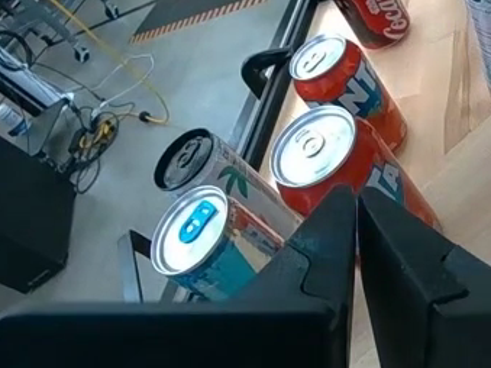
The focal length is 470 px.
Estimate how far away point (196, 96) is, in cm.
253.3
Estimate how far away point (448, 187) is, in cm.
33.9
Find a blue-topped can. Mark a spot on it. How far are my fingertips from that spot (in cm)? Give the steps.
Where the fingertips would meet: at (356, 205), depth ~ 11.0 cm
Blue-topped can: at (216, 244), depth ~ 23.2 cm
Forward = object depth - fingertip depth = 23.2 - 11.0 = 12.2 cm
Right of the fingertips ~ -5.8 cm
Down from the fingertips ~ 4.1 cm
Total distance = sqrt(forward**2 + right**2 + down**2) = sqrt(12.2**2 + (-5.8)**2 + 4.1**2) = 14.1 cm
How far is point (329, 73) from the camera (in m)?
0.376
